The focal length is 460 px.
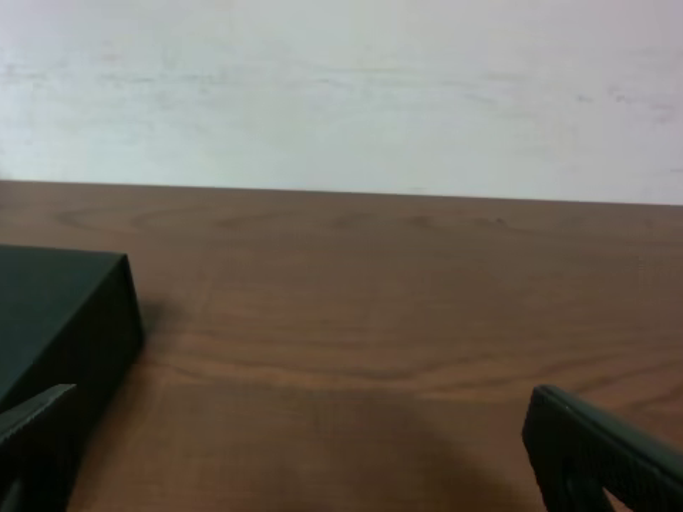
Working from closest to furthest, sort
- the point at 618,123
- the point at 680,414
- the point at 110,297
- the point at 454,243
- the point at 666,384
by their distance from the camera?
the point at 110,297 → the point at 680,414 → the point at 666,384 → the point at 454,243 → the point at 618,123

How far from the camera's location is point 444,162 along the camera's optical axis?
1.962ft

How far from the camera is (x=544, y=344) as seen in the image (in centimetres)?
37.9

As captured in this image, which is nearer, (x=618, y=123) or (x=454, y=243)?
(x=454, y=243)

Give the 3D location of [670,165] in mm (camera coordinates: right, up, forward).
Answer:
(405, 112, 602)

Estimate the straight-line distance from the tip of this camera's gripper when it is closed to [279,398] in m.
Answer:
0.23

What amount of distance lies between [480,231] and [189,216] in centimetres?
33.8

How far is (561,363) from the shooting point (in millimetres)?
362

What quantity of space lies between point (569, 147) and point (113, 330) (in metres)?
0.55

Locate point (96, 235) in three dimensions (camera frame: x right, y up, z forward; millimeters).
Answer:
(-271, 23, 487)

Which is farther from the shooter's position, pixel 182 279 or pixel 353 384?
pixel 182 279

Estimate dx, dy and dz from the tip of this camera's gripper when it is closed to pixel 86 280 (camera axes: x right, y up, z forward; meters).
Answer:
(-0.152, 0.019, 0.183)

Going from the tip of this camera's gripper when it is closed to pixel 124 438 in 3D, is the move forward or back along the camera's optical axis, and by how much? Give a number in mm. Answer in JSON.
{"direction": "forward", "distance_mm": 181}

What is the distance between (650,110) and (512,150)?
15.5 cm

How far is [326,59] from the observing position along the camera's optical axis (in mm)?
530

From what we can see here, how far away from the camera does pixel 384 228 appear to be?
0.54 meters

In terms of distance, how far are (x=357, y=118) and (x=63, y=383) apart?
43.9cm

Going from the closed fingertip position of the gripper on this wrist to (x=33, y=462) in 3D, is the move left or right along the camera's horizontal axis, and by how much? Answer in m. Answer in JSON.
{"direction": "left", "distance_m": 0.044}

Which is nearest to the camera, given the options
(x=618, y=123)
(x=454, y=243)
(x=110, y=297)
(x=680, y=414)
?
(x=110, y=297)

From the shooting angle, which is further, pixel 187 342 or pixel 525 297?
pixel 525 297

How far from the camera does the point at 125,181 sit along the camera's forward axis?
60.7 centimetres

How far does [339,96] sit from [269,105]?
0.280 feet

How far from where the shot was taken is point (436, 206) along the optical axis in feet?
1.95

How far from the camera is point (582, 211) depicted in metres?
0.61

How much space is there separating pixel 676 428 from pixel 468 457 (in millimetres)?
143

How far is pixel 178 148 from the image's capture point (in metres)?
0.58

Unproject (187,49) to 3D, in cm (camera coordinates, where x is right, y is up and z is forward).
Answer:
(-18.0, 24.2, 52.2)
